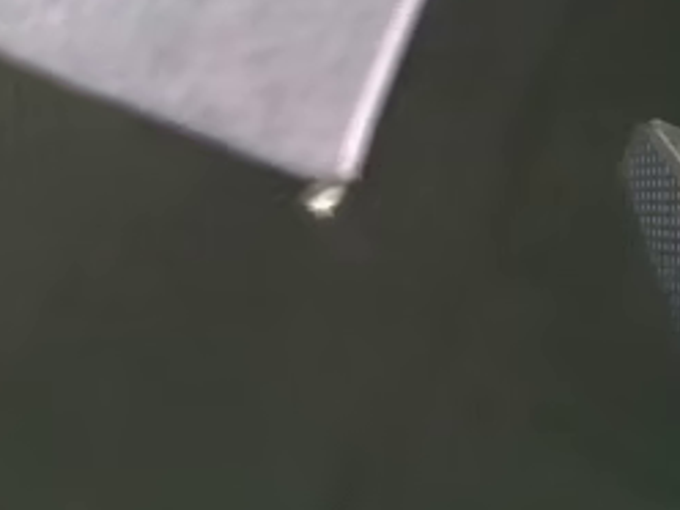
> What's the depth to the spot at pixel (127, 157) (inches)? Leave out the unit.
15
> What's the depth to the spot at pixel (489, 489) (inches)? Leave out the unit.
15
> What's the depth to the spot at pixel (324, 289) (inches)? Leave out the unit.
15
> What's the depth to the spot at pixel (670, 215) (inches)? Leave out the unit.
5
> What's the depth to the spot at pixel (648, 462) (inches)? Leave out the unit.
15
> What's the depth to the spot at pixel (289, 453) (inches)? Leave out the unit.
14
